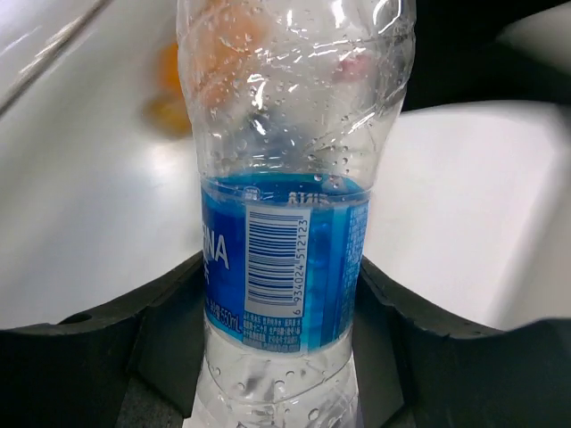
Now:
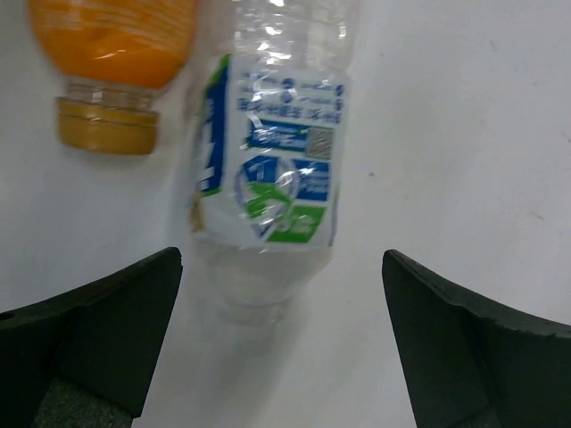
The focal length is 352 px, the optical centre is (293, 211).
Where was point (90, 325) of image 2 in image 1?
on the gripper
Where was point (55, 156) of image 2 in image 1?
[137, 129]
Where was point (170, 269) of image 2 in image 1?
on the gripper
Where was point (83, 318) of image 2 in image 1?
on the gripper
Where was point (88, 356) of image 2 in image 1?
on the gripper
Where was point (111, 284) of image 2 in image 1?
on the gripper
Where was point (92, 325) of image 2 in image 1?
on the gripper
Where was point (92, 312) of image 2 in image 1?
on the gripper
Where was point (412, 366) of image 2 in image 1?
on the gripper
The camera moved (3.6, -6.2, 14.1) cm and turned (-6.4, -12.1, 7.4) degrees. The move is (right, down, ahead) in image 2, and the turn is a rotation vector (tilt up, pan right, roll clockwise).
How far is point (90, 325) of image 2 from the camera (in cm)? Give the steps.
In image 1: it moves with the camera, so can't triangulate
Estimated depth: about 8.4 cm
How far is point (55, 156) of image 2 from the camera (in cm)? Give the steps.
In image 1: (137, 129)
Lens distortion: small
Without the rotation = (137, 129) rotated by (6.4, 12.1, -7.4) degrees = (205, 109)
Parallax in x = 205 - 55 = 150 px
Pixels from centre = 205 - 293 = -88 px
Depth = (focal length * move right - pixels from centre * move ahead) / parallax = (352 * 3.6 - (-88) * 14.1) / 150 = (1267.2 - (-1240.8)) / 150 = 2508 / 150 = 16.7 cm
